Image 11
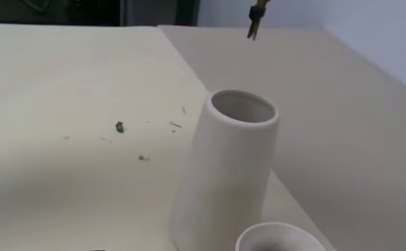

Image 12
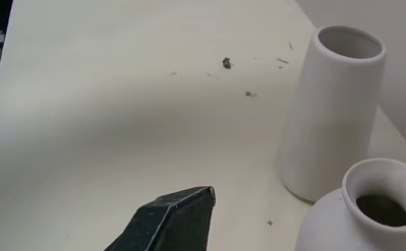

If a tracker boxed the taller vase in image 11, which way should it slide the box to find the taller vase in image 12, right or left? right
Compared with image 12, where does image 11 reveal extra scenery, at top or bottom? top
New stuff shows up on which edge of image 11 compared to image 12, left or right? right
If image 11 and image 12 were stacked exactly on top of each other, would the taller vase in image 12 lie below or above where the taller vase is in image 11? above
